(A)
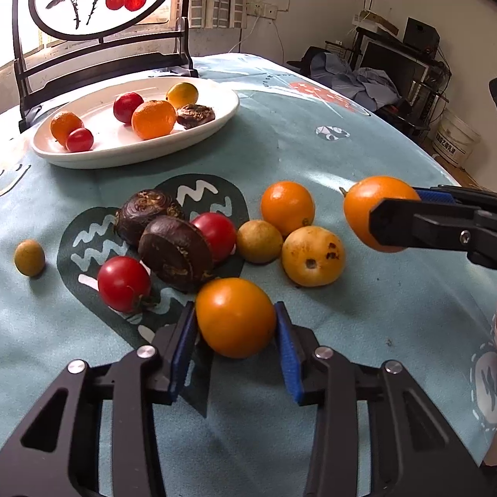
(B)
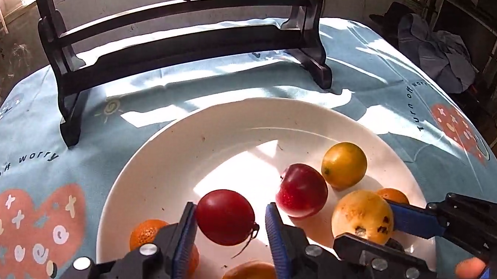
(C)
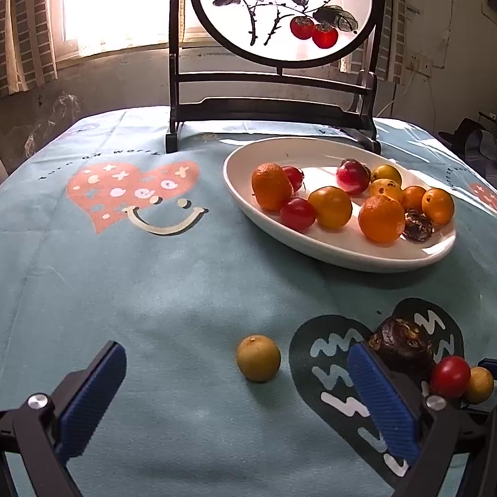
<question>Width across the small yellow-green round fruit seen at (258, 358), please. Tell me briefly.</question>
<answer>Maybe 0.025 metres.</answer>
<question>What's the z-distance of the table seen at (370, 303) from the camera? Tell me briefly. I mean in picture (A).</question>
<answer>Somewhere near 0.137 metres.</answer>
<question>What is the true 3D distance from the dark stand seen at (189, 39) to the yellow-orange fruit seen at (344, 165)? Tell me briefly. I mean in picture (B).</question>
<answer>Looks like 0.233 metres.</answer>
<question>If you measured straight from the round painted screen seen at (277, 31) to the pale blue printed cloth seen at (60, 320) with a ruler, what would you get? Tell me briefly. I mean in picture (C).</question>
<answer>Somewhere around 0.479 metres.</answer>
